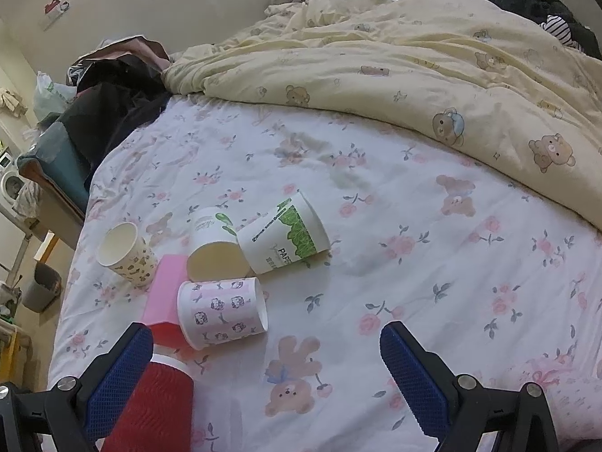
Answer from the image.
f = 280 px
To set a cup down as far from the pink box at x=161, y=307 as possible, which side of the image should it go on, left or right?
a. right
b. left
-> a
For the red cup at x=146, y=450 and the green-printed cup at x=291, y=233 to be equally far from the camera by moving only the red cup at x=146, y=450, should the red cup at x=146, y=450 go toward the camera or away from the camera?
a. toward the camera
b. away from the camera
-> b
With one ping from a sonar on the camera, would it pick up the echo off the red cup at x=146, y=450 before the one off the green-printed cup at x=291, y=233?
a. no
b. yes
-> b
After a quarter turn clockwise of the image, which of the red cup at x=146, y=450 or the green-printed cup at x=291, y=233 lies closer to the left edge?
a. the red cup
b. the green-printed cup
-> a
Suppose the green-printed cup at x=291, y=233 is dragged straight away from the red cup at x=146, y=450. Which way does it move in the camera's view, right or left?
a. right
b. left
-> a
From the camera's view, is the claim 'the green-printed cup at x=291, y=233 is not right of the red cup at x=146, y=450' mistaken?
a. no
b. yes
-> b
